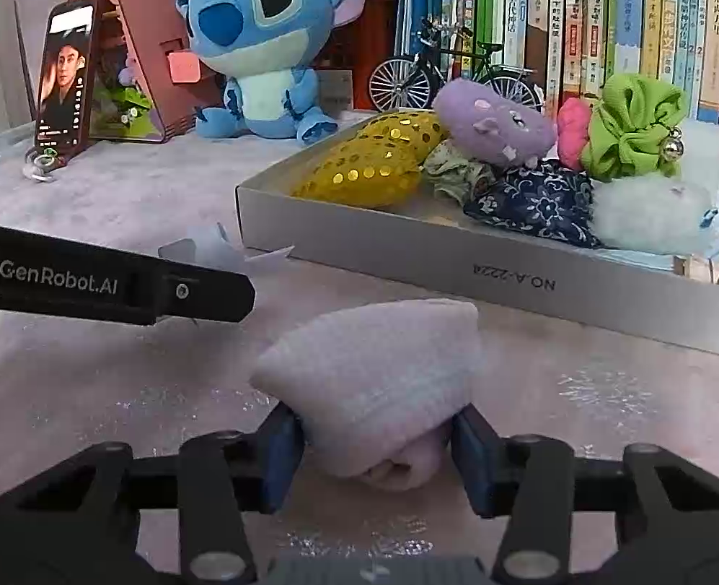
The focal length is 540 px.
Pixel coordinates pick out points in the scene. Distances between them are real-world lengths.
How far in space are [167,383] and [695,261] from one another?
24.2cm

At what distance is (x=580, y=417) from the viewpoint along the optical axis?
0.585 feet

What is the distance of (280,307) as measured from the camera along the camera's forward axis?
24.7 centimetres

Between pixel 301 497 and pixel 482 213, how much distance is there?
0.196 m

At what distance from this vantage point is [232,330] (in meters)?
0.233

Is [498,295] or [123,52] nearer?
[498,295]

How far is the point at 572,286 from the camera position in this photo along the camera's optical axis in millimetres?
216

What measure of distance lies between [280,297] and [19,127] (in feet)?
1.651

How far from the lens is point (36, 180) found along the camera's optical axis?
0.431m

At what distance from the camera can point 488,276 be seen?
233 millimetres

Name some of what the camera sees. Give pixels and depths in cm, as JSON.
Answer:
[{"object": "gold sequin cushion", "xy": [376, 165], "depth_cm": 28.6}, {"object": "rolled pink towel", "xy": [376, 364], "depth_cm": 12.1}, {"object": "phone", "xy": [63, 75], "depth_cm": 46.5}, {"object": "box", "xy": [528, 284], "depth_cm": 22.6}]

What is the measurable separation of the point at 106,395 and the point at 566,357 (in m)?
0.187

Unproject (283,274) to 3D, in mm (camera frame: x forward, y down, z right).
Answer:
(270, -9, -38)

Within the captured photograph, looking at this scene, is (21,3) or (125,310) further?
(21,3)

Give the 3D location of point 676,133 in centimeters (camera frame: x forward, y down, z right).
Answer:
(26.3, -9.1, 18.3)

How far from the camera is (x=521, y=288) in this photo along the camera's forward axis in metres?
0.228

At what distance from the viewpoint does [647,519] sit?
0.062m

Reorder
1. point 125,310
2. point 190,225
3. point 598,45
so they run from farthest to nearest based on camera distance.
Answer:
point 598,45
point 190,225
point 125,310
